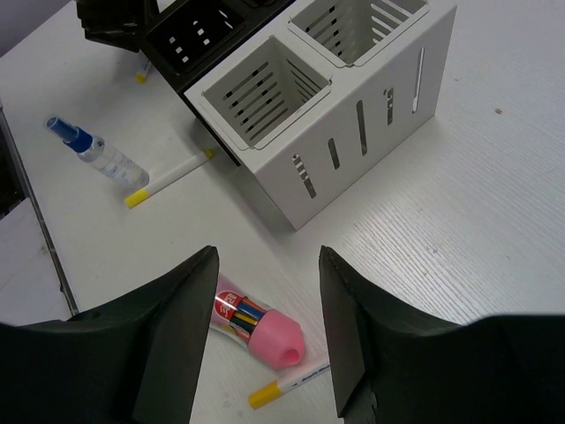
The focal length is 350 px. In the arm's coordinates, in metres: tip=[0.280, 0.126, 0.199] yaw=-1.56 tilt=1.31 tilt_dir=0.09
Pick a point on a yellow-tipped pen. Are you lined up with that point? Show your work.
Yellow-tipped pen: pixel (287, 384)
Spot straight below the gripper: (330, 314)
Gap right in the picture ≈ -0.040 m
Gap up in the picture ≈ -0.059 m
Picture right, in the arm's axes = (cos(yaw), sin(yaw)) = (cos(-1.56), sin(-1.56)) = (0.011, -1.000)
Picture up, in the arm's axes = (-sin(yaw), cos(yaw)) = (1.000, 0.011)
Move = gap right × picture right + gap up × picture up = -0.040 × (0.011, -1.000) + (-0.059) × (1.000, 0.011) = (-0.059, 0.039) m
Target = tip + move = (0.280, 0.126) + (-0.059, 0.039) = (0.221, 0.165) m
Length of the move = √((-0.059)² + 0.039²) = 0.071 m
Lined up (within 0.02 m)? 0.071 ≥ 0.02, so no
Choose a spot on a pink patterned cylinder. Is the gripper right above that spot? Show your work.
Pink patterned cylinder: pixel (266, 328)
Spot straight below the gripper: (330, 314)
Gap right in the picture ≈ -0.049 m
Gap up in the picture ≈ -0.014 m
Picture right, in the arm's axes = (cos(yaw), sin(yaw)) = (cos(-1.56), sin(-1.56)) = (0.011, -1.000)
Picture up, in the arm's axes = (-sin(yaw), cos(yaw)) = (1.000, 0.011)
Move = gap right × picture right + gap up × picture up = -0.049 × (0.011, -1.000) + (-0.014) × (1.000, 0.011) = (-0.015, 0.049) m
Target = tip + move = (0.280, 0.126) + (-0.015, 0.049) = (0.265, 0.175) m
Length of the move = √((-0.015)² + 0.049²) = 0.051 m
Lined up (within 0.02 m)? 0.051 ≥ 0.02, so no
